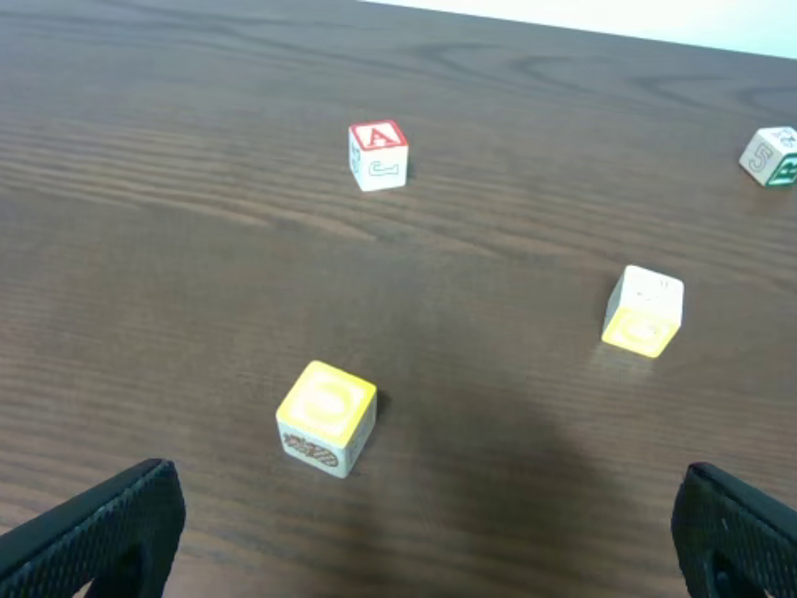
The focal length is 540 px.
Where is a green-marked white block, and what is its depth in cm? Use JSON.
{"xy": [779, 155], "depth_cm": 36.7}
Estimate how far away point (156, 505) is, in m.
0.088
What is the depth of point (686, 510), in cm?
9.2
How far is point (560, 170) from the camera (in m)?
0.378
